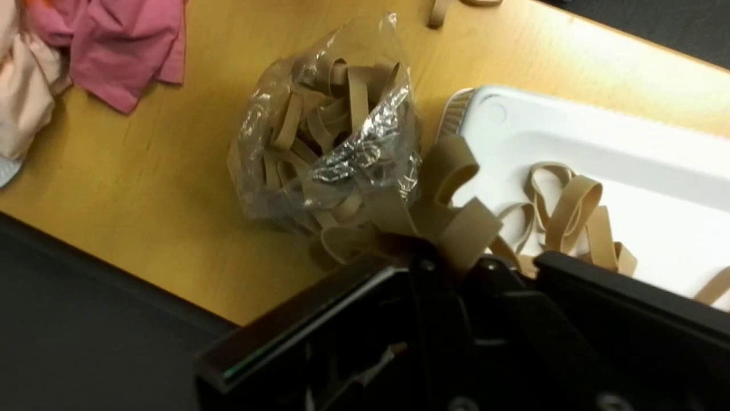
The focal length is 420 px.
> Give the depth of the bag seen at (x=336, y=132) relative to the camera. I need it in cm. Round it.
33
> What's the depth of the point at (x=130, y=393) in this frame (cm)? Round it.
46
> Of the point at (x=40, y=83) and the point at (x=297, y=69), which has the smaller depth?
point at (x=297, y=69)
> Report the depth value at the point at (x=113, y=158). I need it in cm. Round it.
52
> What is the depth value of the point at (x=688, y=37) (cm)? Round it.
103
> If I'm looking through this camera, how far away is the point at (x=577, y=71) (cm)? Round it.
41
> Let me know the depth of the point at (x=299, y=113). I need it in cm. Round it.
34
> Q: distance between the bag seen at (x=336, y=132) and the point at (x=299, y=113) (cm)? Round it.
4
